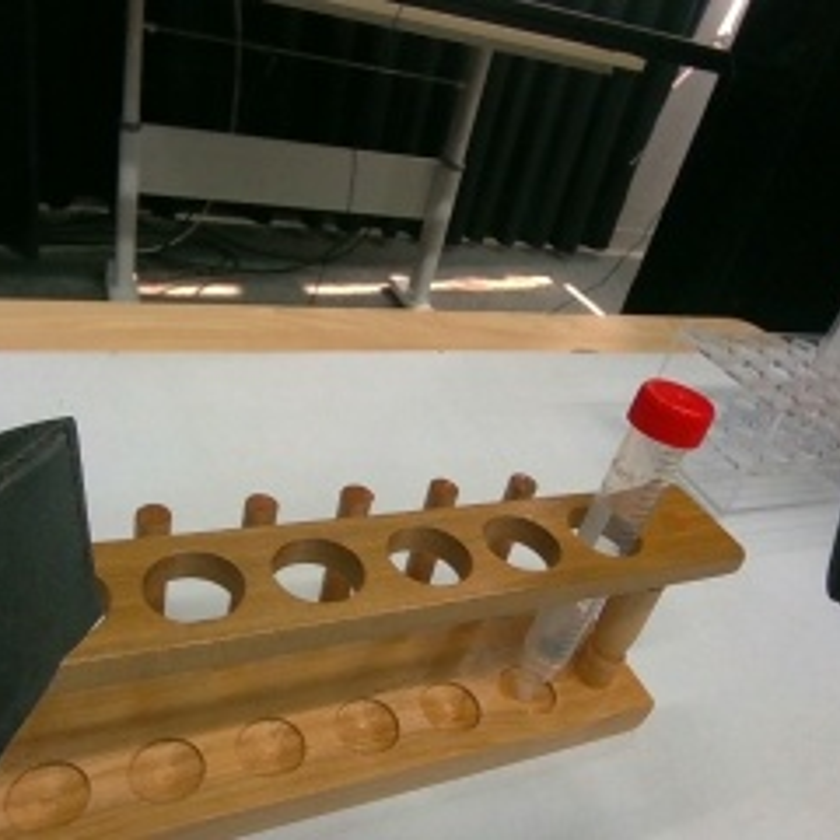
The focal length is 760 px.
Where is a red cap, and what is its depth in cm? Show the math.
Location: (670, 411)
Edge pixels: (639, 396), (705, 429)
Size in the image = sqrt((705 - 639)^2 + (429 - 396)^2) = 74 px
Real size: about 1.9 cm
Distance from the camera = focal length * real size / size in the image = 760 * 1.9 / 74 = 19.5 cm
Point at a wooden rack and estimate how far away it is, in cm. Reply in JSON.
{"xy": [271, 708], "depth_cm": 23.0}
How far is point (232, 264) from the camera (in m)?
2.031
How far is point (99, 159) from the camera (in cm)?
208.5
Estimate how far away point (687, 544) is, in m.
0.230
